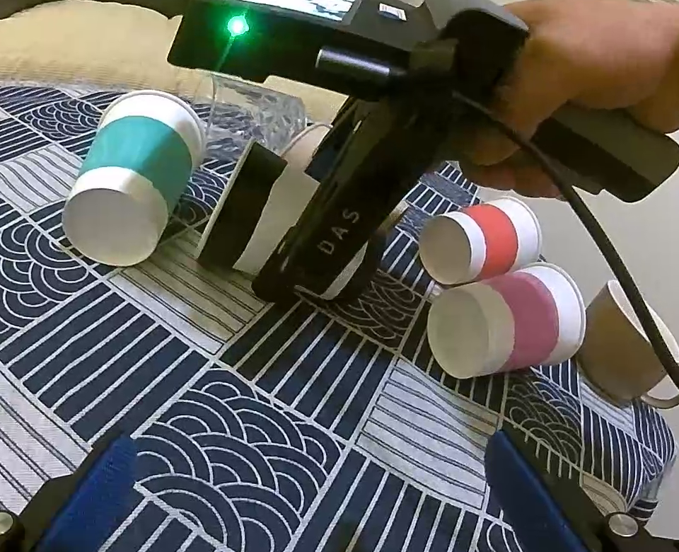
depth from camera for the surface at 257,159
Answer in millimeters. Roughly is fine. Write numbers in words. two hundred seventeen millimetres
Would you say the surface at 583,344 is behind the surface at 465,140, depth-wise, from the camera's view? (Y/N) Y
Report the depth value at the surface at 373,359. Answer in millimeters. Roughly is fine. Write numbers in words. two hundred forty-one millimetres
